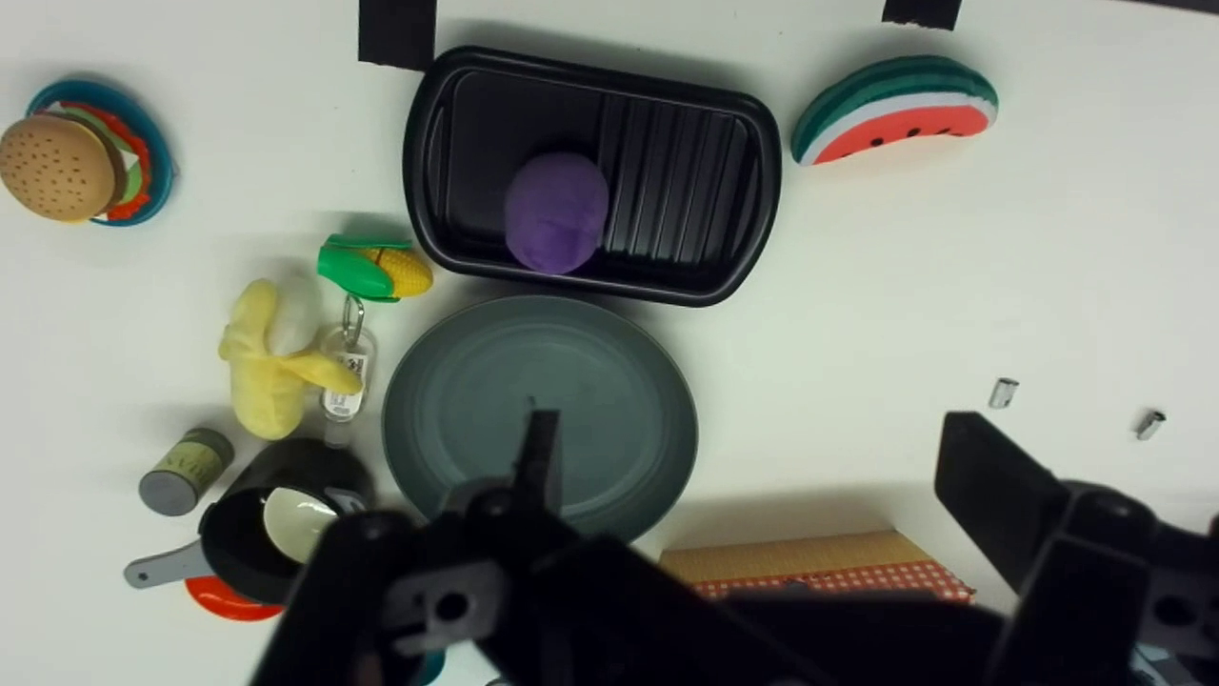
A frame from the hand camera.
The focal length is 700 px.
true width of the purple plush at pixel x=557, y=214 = 2.7 inches
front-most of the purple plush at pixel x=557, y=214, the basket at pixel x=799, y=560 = the purple plush
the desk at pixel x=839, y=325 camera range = 21.8 inches
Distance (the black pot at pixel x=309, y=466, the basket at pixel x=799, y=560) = 16.3 inches
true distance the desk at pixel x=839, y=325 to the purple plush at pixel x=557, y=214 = 9.8 inches
